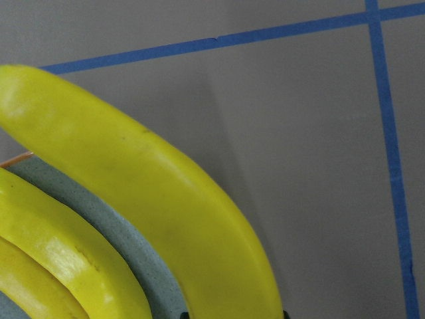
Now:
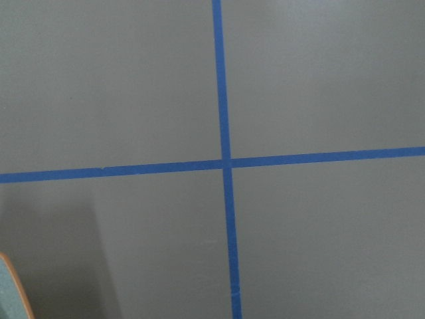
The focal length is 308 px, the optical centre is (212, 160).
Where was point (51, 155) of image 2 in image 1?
[157, 28]
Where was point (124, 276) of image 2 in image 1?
[254, 163]
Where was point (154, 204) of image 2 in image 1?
[284, 75]
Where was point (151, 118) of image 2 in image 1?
out of view
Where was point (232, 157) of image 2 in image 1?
[380, 7]
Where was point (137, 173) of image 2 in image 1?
[260, 39]
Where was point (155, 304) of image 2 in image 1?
[294, 194]
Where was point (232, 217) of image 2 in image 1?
[385, 84]
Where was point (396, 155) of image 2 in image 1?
out of view
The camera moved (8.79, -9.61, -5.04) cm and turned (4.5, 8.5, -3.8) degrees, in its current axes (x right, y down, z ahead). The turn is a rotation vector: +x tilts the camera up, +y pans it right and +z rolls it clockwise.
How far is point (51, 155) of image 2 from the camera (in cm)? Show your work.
Same point in image 1: (157, 28)
Lens distortion: small
Without the rotation = (157, 28) rotated by (-4.5, -8.5, 3.8) degrees = (119, 47)
Disparity in y = 47 - 155 = -108 px
Pixels from centre = 47 - 160 = -113 px
Depth = (focal length × move down - pixels from centre × move ahead) / disparity = (308 × (-9.61) - (-113) × (-5.04)) / (-108) = (-2959.88 - 569.52) / (-108) = -3529.4 / (-108) = 32.7 cm
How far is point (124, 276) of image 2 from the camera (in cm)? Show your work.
Same point in image 1: (254, 163)
Lens distortion: small
Without the rotation = (254, 163) rotated by (-4.5, -8.5, 3.8) degrees = (207, 188)
Disparity in y = 188 - 276 = -88 px
Pixels from centre = 188 - 160 = 28 px
Depth = (focal length × move down - pixels from centre × move ahead) / disparity = (308 × (-9.61) - 28 × (-5.04)) / (-88) = (-2959.88 - (-141.12)) / (-88) = -2818.76 / (-88) = 32.0 cm
